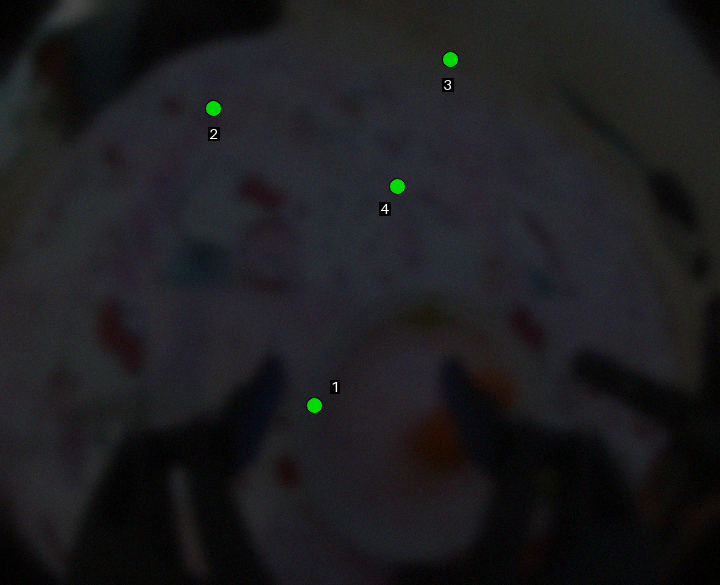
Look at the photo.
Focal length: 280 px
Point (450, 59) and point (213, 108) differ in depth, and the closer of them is point (213, 108).
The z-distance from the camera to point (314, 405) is 148mm.
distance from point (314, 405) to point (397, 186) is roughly 218mm
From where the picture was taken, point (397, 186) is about 268mm away.
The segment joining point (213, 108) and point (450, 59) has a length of 1002mm.
